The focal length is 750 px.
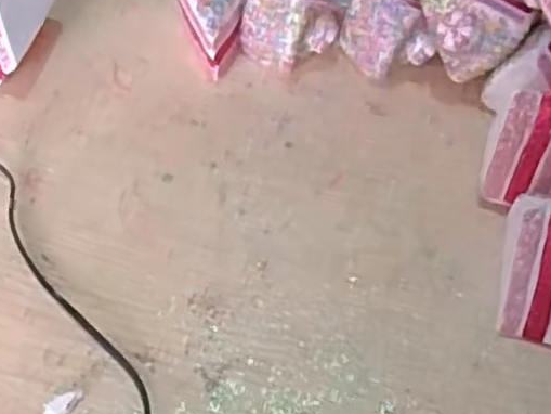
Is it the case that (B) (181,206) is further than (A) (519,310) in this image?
Yes

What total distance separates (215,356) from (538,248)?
210 mm

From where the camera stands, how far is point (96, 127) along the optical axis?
1.880ft

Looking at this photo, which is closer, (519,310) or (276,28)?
(519,310)

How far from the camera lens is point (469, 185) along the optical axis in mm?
548

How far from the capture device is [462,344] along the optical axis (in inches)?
19.25

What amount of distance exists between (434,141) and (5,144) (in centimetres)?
32.5

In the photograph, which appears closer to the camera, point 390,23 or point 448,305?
point 448,305

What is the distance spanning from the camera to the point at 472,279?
51.2 centimetres

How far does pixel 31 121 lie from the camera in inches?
22.70

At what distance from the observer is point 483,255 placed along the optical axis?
520mm

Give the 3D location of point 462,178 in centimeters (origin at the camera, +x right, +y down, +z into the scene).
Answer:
(13.4, -2.1, 55.1)

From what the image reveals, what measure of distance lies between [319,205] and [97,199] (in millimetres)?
160

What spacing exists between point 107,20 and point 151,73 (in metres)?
0.08

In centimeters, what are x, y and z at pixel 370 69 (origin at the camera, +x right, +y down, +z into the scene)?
(7.4, -10.6, 58.9)

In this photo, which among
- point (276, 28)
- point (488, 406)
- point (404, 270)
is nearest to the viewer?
point (488, 406)

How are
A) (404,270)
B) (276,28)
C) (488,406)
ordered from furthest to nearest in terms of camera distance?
(276,28) > (404,270) > (488,406)

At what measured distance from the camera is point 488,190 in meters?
0.52

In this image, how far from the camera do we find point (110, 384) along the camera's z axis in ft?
1.52

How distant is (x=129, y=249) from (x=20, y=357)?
10.2 centimetres

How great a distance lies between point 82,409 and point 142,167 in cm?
18.4

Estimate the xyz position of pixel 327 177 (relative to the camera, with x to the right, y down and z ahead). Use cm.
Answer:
(3.7, -2.2, 54.7)

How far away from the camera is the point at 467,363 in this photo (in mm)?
482
